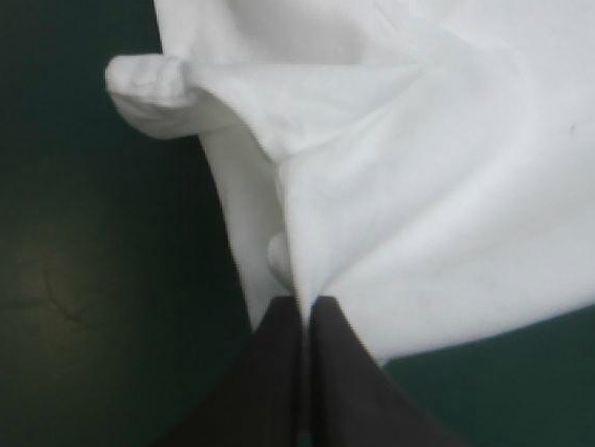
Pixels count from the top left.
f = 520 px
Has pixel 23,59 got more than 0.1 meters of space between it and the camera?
Yep
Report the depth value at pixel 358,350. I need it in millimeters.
Estimated at 92 millimeters.
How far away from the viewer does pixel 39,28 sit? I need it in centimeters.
That's 20.6 centimeters.
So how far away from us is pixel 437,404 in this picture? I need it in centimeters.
Close to 22.4 centimeters.
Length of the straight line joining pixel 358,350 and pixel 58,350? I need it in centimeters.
Around 16.4 centimeters, point to point.
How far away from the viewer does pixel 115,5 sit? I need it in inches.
The camera is 8.1 inches from pixel 115,5.
